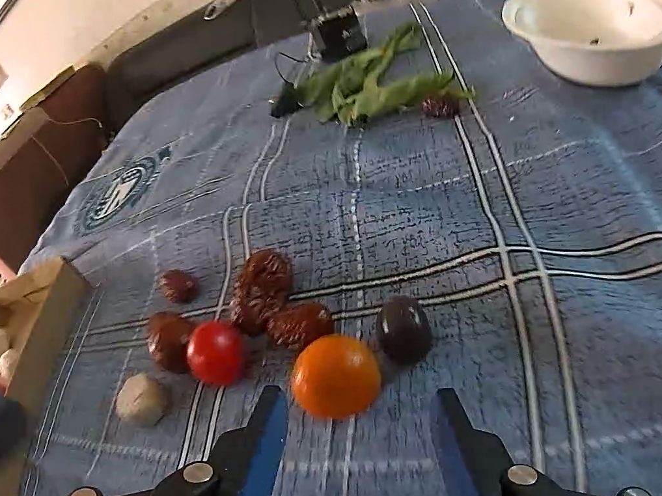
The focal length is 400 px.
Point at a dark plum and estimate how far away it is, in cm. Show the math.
Location: (403, 329)
Opposite edges: (392, 297), (412, 365)
Size in pixels = √((412 − 392)² + (365 − 297)²) = 71 px
Actual size ≈ 2.8 cm
Depth = focal length × actual size ÷ size in pixels = 400 × 2.8 ÷ 71 = 15.8 cm
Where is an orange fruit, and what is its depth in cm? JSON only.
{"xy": [336, 375], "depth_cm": 13.8}
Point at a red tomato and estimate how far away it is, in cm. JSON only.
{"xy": [215, 351], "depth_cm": 16.9}
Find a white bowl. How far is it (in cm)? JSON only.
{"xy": [593, 26], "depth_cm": 24.1}
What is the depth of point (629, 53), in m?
0.177
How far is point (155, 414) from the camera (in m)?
0.181
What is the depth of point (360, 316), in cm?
18.3
